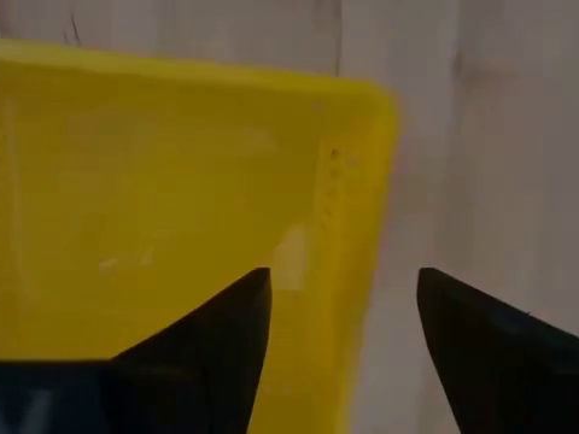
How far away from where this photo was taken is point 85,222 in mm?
175

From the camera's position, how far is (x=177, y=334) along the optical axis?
6.9 cm

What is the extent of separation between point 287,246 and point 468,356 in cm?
10.7

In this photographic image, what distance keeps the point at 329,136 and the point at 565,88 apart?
0.107m

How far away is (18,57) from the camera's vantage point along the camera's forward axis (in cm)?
10.5

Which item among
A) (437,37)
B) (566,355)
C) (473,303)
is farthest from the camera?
(437,37)

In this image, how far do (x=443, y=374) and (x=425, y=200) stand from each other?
10.2 centimetres

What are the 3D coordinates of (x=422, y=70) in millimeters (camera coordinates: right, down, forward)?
(57, -63, 163)

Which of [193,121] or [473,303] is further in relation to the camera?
[193,121]

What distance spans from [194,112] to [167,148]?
0.063 ft

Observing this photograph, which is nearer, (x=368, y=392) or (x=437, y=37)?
(x=437, y=37)

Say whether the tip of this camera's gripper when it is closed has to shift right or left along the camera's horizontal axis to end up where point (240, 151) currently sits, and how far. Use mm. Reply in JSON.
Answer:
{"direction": "left", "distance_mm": 37}

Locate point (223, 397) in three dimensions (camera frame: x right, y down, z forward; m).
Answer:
(-0.011, 0.031, 0.068)

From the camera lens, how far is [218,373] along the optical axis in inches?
2.57

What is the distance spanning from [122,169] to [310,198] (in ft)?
0.264

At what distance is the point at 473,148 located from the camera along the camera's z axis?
0.171m

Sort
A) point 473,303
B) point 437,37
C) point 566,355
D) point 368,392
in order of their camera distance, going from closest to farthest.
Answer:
point 566,355 < point 473,303 < point 437,37 < point 368,392

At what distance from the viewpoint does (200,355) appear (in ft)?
0.203

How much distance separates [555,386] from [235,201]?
0.137 metres

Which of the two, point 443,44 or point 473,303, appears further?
point 443,44

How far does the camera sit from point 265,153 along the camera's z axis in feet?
0.543

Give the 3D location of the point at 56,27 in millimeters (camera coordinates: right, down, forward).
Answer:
(-93, -76, 162)

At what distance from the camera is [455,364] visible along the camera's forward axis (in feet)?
0.268

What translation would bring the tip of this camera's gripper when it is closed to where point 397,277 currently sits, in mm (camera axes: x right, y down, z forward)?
(35, 9, 77)

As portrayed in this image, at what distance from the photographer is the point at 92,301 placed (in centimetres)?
18.3

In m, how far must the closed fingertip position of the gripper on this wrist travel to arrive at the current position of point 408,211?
0.082

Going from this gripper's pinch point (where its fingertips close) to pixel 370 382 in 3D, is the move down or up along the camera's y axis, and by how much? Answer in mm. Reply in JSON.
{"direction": "down", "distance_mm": 66}
